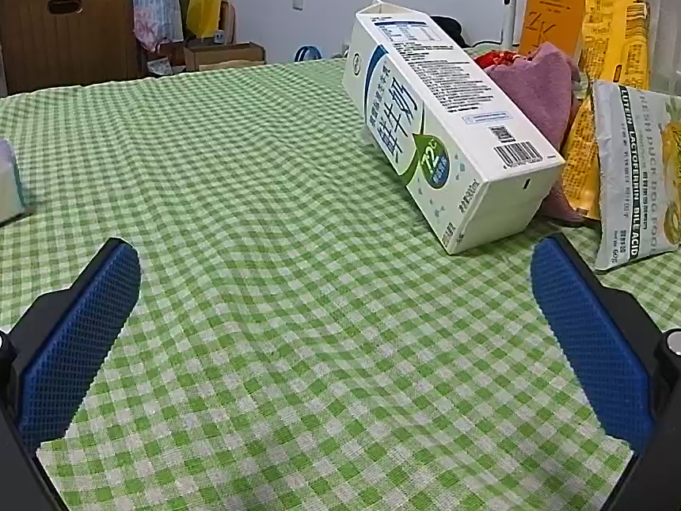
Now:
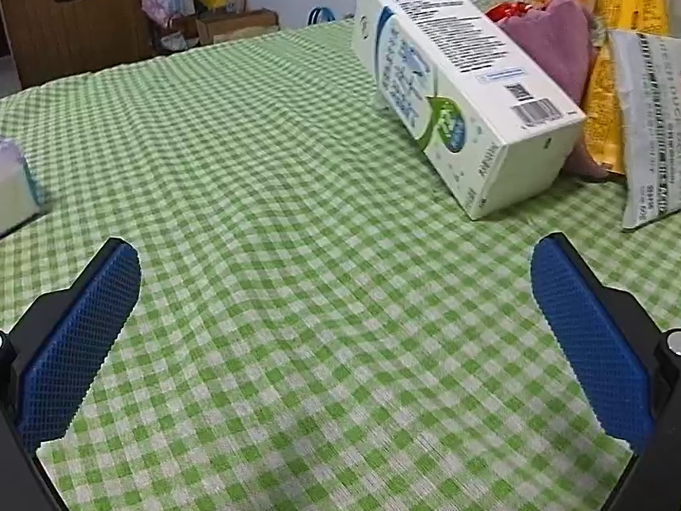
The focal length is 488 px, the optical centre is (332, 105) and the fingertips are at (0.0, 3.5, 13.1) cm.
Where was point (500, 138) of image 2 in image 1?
[482, 175]
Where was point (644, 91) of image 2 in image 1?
[622, 140]
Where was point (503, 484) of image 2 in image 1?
[474, 498]
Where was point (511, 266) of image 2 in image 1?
[486, 299]
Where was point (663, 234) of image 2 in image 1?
[634, 277]
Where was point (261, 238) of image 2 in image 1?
[244, 256]
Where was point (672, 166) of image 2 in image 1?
[646, 213]
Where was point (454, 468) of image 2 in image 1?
[426, 482]
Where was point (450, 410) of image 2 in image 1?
[422, 428]
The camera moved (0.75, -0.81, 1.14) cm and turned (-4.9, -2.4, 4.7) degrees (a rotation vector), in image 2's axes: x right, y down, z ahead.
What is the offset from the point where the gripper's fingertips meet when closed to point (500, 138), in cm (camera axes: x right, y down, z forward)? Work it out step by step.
Same point in image 1: (482, 175)
Lens distortion: too large to triangulate
Depth by eye ≈ 25.5 cm
Right of the camera ≈ 9.2 cm
Down from the camera ≈ 1.8 cm
From the fingertips = (right, down, depth) - fingertips = (9.2, 1.8, 25.5) - (0.0, 3.5, 13.1) = (9.2, -1.7, 12.4) cm
Is that point where the fingertips would close? no
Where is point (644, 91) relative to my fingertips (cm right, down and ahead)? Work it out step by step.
Same point in image 1: (622, 140)
Lens distortion: too large to triangulate
Depth by eye ≈ 27.1 cm
Right of the camera ≈ 20.3 cm
Down from the camera ≈ -0.9 cm
From the fingertips = (right, down, depth) - fingertips = (20.3, -0.9, 27.1) - (0.0, 3.5, 13.1) = (20.3, -4.4, 14.0) cm
Is that point where the fingertips would close? no
